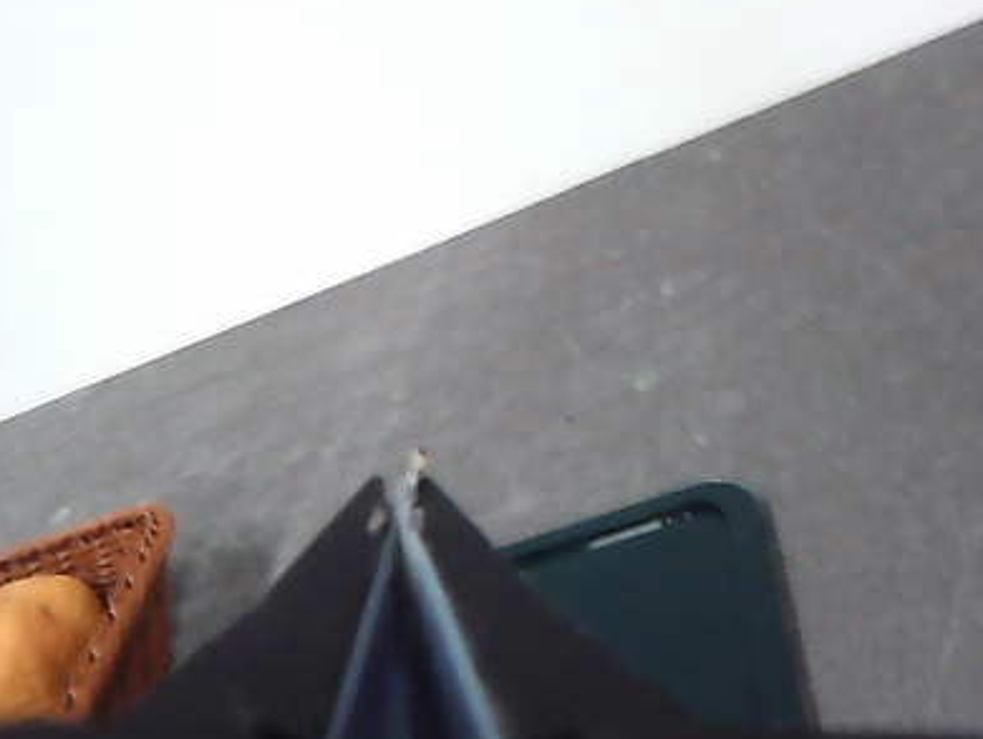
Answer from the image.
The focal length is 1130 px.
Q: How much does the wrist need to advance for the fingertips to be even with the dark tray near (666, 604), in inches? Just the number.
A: 9.1
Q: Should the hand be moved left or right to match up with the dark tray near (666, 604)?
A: right
